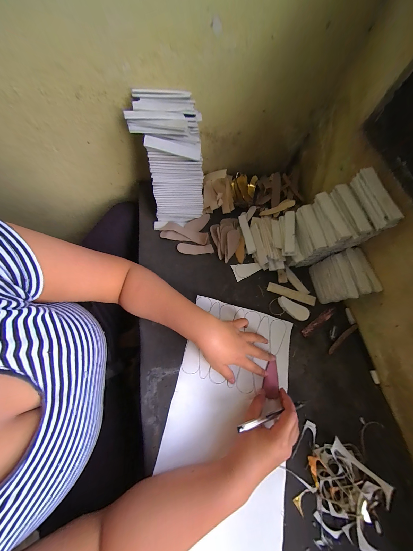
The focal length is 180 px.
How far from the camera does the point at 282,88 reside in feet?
1.227

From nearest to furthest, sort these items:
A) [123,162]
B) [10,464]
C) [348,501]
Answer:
[10,464]
[348,501]
[123,162]

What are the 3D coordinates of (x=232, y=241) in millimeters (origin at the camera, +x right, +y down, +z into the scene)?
(62, -82, 426)

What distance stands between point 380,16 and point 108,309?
30.17 inches

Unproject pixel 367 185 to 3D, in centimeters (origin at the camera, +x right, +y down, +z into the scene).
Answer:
(27.9, -15.6, 30.5)

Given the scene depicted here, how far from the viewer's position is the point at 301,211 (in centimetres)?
39.7

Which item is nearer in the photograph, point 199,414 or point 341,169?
point 199,414

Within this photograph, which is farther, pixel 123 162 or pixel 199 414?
pixel 123 162

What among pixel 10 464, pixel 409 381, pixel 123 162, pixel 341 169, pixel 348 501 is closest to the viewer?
pixel 10 464

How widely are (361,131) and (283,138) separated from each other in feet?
0.579

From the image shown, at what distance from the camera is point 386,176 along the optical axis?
1.011 ft

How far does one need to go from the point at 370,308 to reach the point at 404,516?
323mm

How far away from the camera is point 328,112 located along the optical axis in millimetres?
408

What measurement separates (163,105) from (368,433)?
0.703m

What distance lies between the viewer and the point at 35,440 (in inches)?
7.34

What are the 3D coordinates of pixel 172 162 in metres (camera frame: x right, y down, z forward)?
(-0.071, -0.232, 0.362)

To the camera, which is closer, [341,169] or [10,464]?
[10,464]

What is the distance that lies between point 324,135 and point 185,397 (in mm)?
653

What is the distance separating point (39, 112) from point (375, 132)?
63.1cm

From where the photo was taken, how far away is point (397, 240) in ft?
0.986

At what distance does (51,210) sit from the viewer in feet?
1.786

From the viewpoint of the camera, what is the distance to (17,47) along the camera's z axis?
262 mm

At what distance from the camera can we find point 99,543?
218 millimetres
